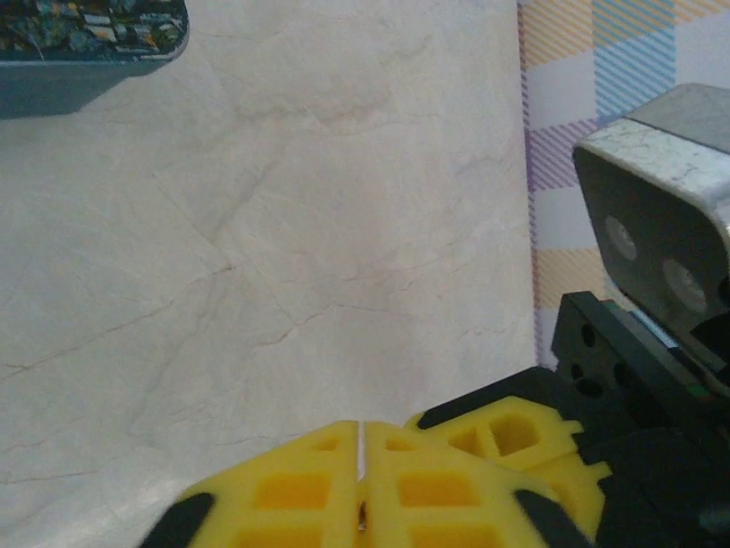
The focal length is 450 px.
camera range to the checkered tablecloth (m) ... 0.600
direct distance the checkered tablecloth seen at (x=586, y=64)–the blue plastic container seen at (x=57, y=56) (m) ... 0.666
